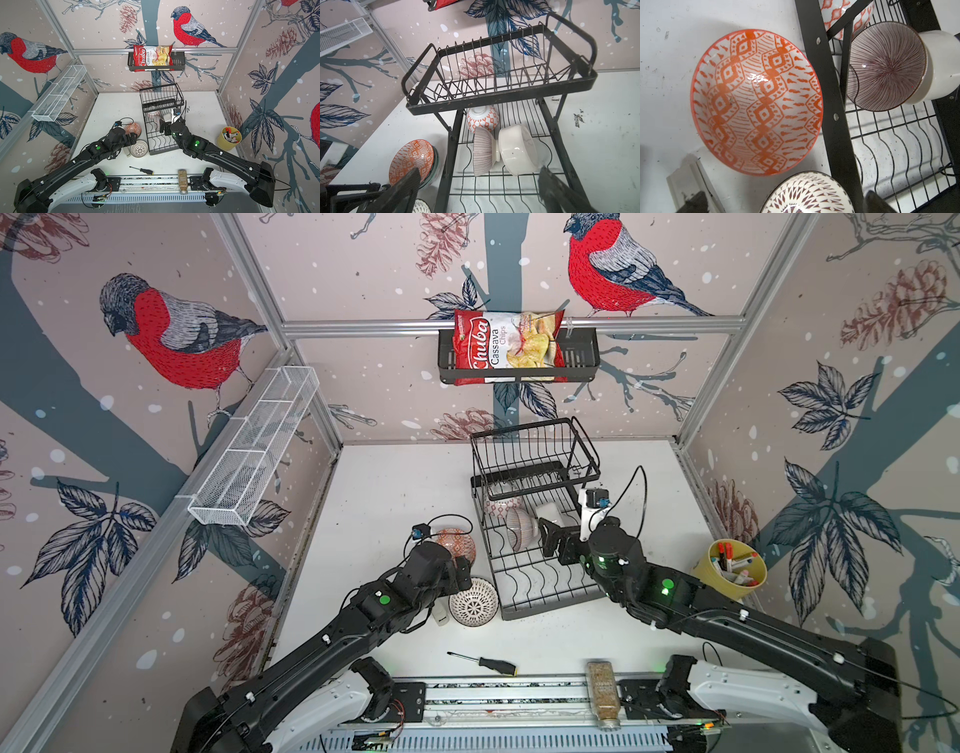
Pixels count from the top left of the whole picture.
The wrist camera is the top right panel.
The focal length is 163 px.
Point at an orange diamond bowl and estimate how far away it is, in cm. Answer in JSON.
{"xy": [757, 101], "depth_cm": 18.3}
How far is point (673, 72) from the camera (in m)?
0.195
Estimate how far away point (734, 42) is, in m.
0.138
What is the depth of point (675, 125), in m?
0.185
